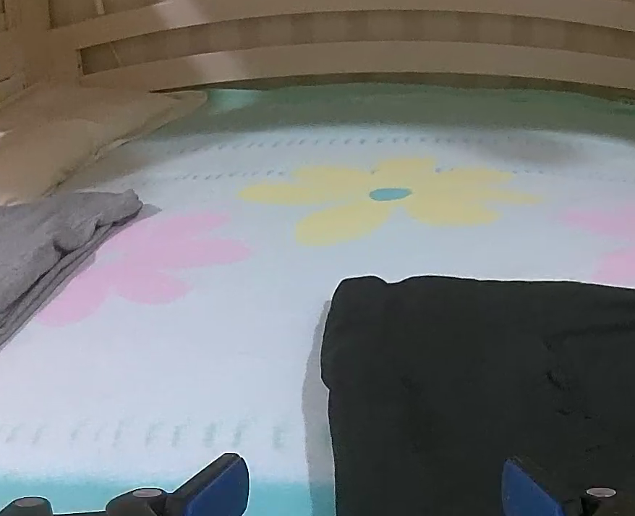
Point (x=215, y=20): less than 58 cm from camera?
no

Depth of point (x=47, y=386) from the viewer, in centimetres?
38.1 cm

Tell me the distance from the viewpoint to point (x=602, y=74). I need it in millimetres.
1123 mm

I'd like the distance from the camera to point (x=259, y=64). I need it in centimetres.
124.6 cm

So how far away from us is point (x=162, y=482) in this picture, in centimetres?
28.7 cm

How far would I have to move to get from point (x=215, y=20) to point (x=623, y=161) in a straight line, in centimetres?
95.8 cm

